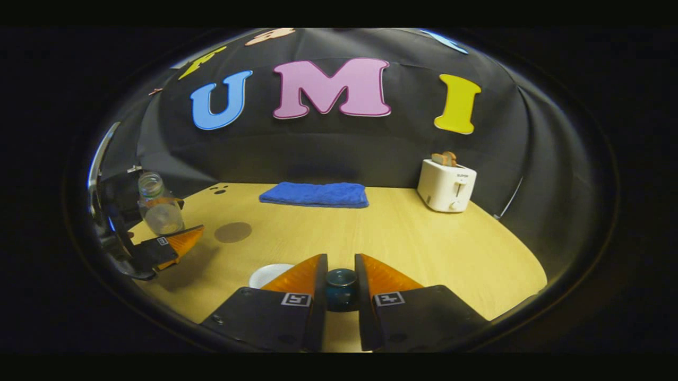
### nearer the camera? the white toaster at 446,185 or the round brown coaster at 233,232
The round brown coaster.

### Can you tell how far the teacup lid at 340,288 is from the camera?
9.2 cm.

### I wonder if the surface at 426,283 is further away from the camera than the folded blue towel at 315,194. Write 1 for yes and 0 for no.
0

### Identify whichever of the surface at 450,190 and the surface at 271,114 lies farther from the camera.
The surface at 271,114.

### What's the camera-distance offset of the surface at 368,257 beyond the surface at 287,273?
3.6 cm.

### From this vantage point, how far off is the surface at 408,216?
41.2 cm.

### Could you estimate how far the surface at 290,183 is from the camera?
62.6 cm.

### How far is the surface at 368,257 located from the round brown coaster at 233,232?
35.1 cm.

